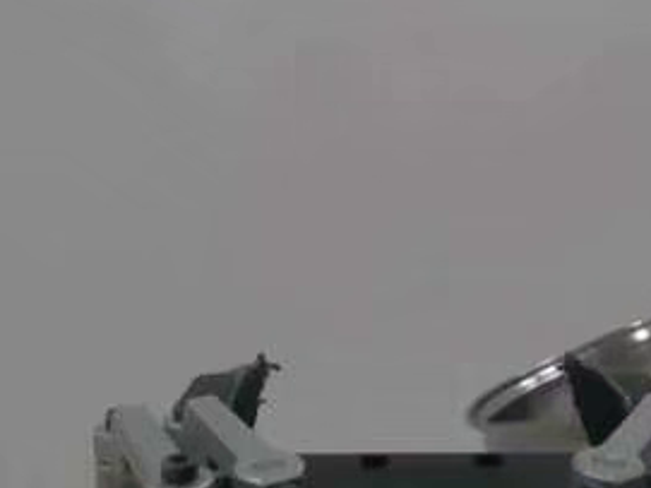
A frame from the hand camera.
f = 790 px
Q1. Tell me the distance from the camera to the spot at pixel (25, 474).
A1. 63.7 cm

Q2. Along the viewing direction, how far away is the spot at pixel (426, 397)?
A2. 67.5 cm

Q3. Work out how far the spot at pixel (109, 335) is from the camera's viewpoint.
A3. 65.1 cm

Q4. how far away is the spot at pixel (25, 474) from the spot at pixel (130, 359)
A4. 11.6 cm

Q5. Can you measure the spot at pixel (6, 275) to the spot at pixel (426, 397)?
A5. 35.6 cm

Q6. What's the depth of the spot at pixel (248, 222) in this frame?
A6. 67.1 cm

